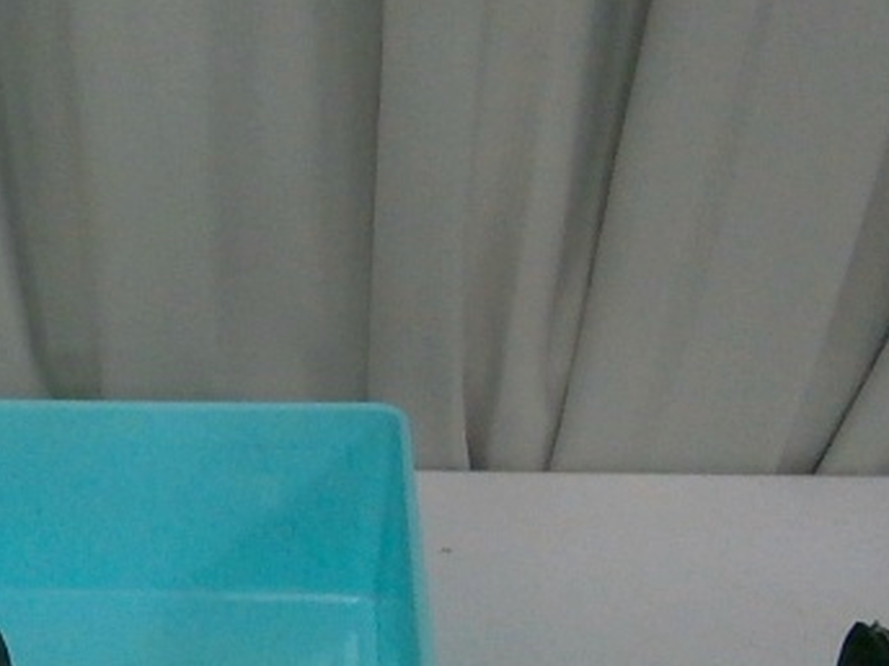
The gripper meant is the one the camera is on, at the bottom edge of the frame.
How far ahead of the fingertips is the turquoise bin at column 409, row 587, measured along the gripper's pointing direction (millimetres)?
194 mm.
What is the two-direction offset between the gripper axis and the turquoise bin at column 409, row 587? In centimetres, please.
2.2 cm right / 15.3 cm down.
